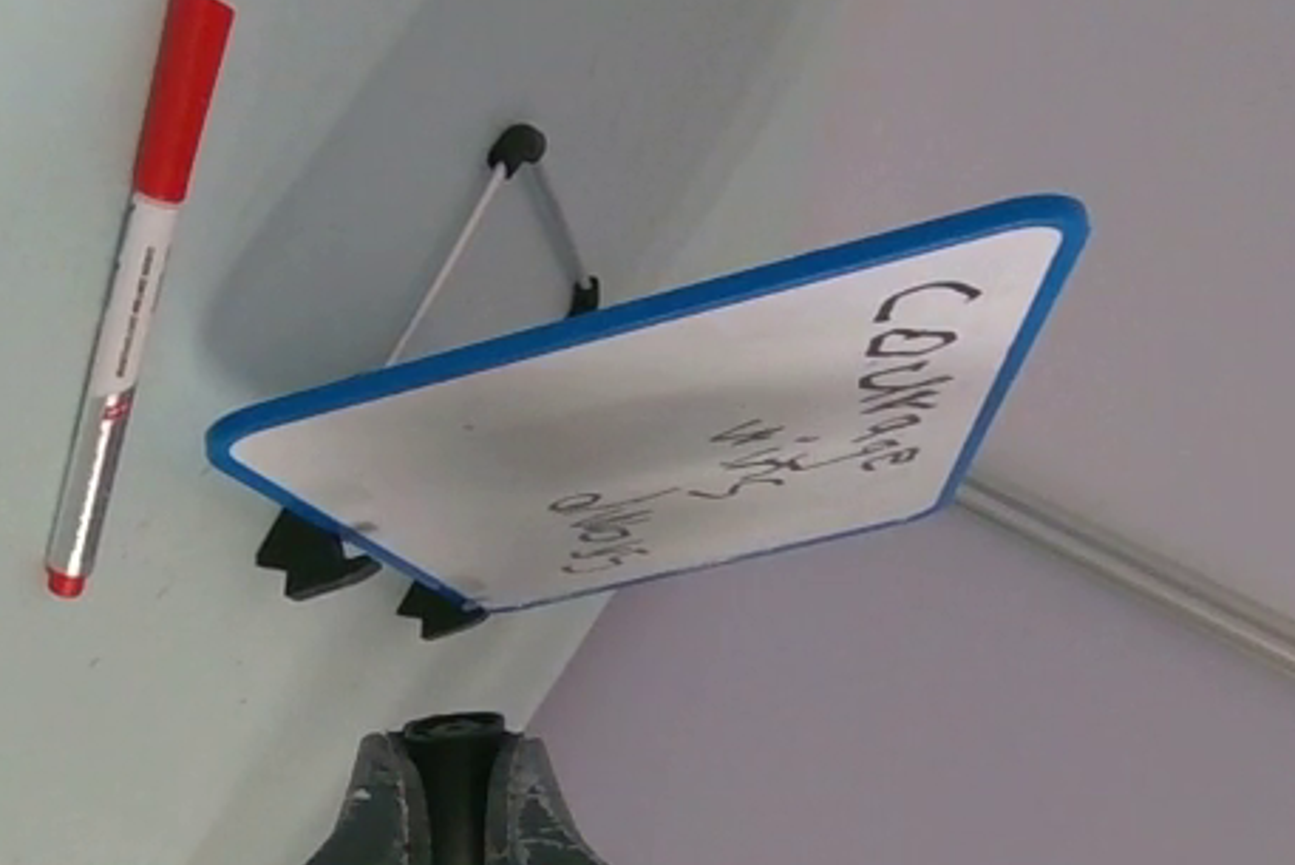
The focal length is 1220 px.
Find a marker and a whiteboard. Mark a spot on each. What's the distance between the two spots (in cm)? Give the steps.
Marker: at (194, 15), depth ≈ 23.9 cm
Whiteboard: at (709, 426), depth ≈ 35.6 cm
Difference across the image ≈ 13.8 cm
Depth difference = 35.6 - 23.9 = 11.7 cm
Distance = sqrt(difference across the image^2 + depth difference^2) = sqrt(13.8^2 + 11.7^2) = 18.1 cm
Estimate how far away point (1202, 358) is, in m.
0.740
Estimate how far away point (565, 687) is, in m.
0.963
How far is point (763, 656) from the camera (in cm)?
96.0
